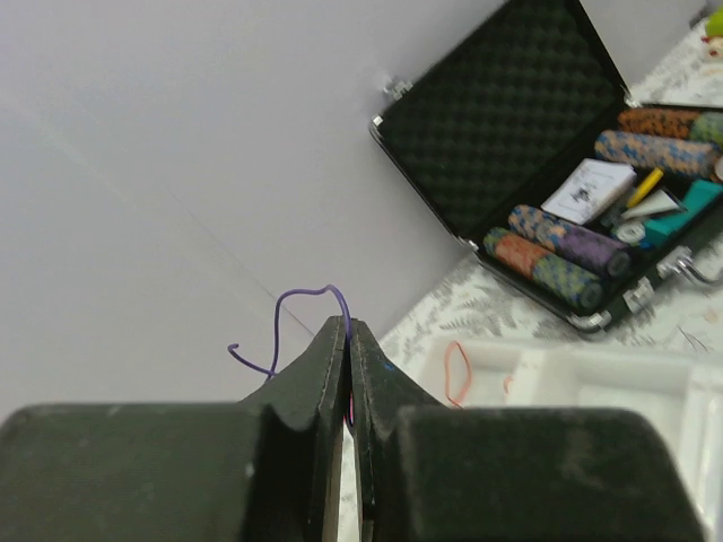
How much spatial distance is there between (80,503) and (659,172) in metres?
0.582

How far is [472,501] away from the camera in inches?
1.18

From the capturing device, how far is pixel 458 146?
0.568 m

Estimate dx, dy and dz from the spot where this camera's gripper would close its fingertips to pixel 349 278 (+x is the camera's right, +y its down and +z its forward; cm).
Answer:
(-0.3, -1.4, 46.0)

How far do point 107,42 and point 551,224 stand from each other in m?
0.512

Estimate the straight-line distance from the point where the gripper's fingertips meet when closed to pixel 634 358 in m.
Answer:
0.316

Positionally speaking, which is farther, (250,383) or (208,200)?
(250,383)

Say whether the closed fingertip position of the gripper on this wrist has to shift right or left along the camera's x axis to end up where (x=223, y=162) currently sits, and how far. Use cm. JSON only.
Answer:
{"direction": "left", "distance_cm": 14.7}

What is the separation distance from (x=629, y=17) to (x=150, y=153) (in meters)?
0.690

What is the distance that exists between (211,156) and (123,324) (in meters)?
0.222

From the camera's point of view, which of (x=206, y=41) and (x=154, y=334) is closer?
(x=206, y=41)

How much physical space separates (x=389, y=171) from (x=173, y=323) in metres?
0.334

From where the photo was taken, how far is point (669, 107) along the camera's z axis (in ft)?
1.738

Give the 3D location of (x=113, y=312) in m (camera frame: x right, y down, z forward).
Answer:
(-0.277, 0.043, 0.509)

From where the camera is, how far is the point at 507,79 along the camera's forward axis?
0.557 metres

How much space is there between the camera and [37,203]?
44.8 centimetres

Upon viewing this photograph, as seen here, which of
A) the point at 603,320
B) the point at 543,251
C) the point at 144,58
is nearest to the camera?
the point at 603,320

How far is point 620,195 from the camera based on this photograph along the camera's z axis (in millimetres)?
505

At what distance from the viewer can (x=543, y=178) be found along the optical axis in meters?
0.589

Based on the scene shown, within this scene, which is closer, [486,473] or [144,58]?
[486,473]

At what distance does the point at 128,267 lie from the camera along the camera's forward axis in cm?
50.0

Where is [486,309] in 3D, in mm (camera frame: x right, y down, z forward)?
(167, 43, 552)

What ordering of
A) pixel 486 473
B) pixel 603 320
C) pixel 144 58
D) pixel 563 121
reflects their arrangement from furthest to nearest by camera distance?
pixel 563 121, pixel 144 58, pixel 603 320, pixel 486 473

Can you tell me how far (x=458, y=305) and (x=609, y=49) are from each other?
1.464ft

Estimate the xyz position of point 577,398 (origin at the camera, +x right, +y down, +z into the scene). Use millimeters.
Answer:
(208, 114, 407)

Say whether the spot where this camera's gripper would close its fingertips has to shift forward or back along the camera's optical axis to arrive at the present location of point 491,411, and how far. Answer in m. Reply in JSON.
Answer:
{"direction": "back", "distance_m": 0.115}

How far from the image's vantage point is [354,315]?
63.0 cm
